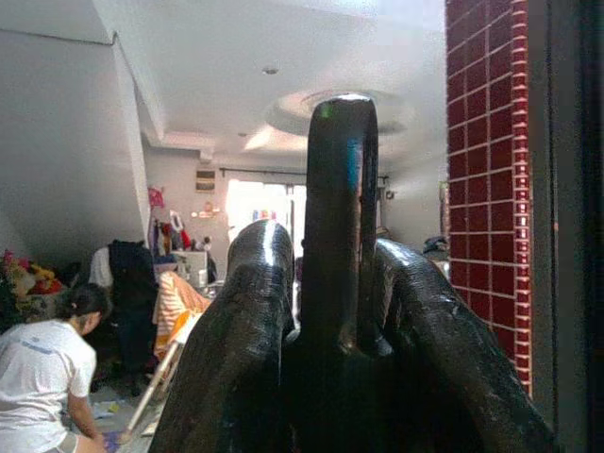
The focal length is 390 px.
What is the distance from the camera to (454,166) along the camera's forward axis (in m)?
0.680

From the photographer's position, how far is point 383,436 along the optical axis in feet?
0.219

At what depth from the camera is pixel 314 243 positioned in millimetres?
76

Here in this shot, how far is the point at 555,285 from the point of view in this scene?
583 millimetres

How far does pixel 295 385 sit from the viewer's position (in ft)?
0.235

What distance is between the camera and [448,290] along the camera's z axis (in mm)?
68

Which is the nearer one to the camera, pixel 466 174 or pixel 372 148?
pixel 372 148

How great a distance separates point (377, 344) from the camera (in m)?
0.071

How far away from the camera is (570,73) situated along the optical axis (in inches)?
22.52

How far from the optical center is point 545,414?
588 mm

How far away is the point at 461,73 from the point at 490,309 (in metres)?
0.407

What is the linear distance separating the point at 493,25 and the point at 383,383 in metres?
0.702

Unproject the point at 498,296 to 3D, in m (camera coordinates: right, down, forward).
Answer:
(0.310, 0.115, 0.606)

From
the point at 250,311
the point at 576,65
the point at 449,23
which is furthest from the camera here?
the point at 449,23

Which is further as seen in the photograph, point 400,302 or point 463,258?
point 463,258

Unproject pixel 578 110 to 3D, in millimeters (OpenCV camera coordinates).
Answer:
(415, -171, 577)

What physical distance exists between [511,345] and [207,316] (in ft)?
2.130

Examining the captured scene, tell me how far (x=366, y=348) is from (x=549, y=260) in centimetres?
62.2

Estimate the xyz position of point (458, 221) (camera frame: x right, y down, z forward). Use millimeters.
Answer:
(272, -6, 674)

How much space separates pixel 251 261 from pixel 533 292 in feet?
2.035

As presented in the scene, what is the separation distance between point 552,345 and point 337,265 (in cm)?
66.7

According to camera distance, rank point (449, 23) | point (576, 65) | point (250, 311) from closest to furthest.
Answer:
point (250, 311)
point (576, 65)
point (449, 23)

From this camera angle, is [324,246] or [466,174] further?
[466,174]
